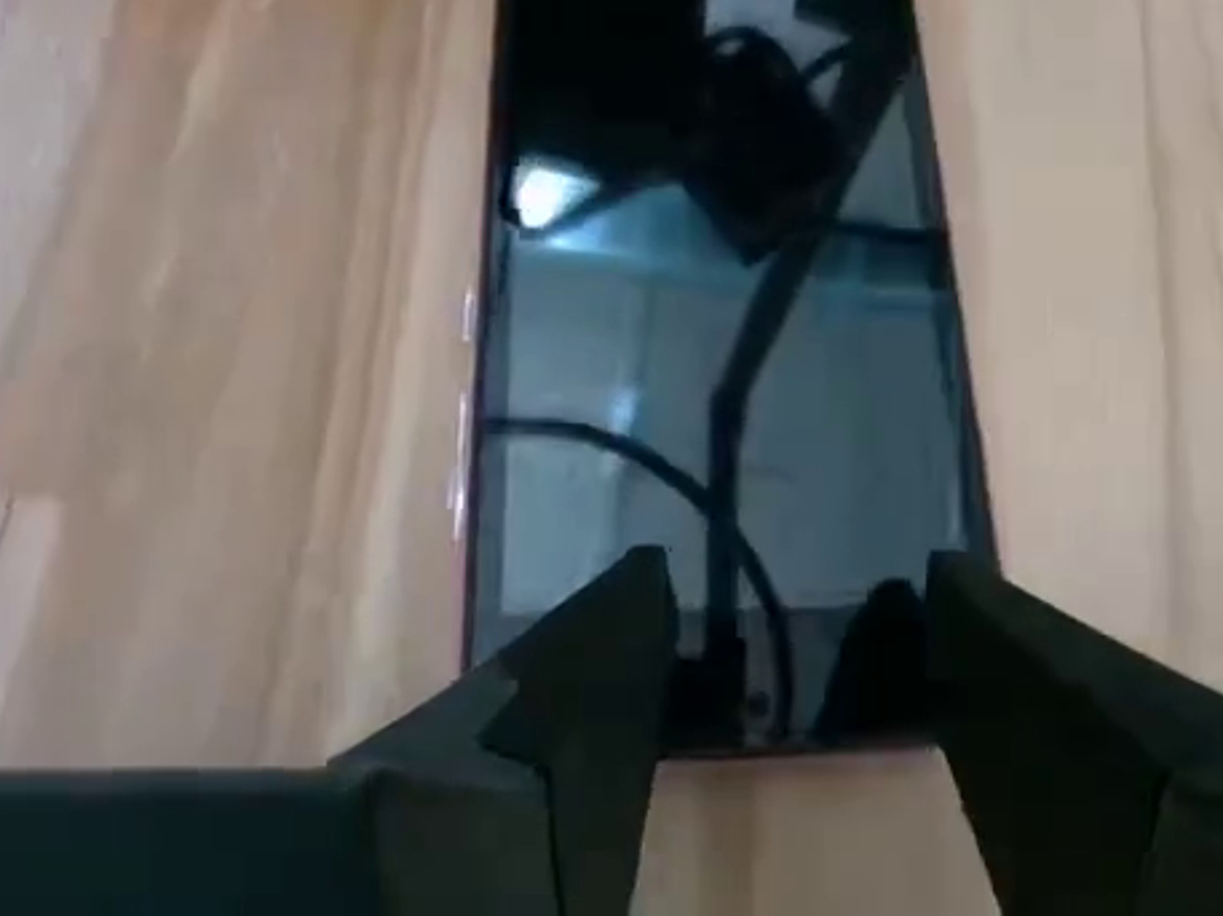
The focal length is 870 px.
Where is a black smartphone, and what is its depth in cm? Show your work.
Pixel: (726, 395)
Opposite edges: (483, 353), (964, 353)
Size in the image = 964 - 483 = 481 px
True size: about 7.3 cm
Distance = focal length * true size / size in the image = 870 * 7.3 / 481 = 13.2 cm
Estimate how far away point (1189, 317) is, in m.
0.147
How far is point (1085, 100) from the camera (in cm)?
15.7
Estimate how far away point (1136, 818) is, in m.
0.060
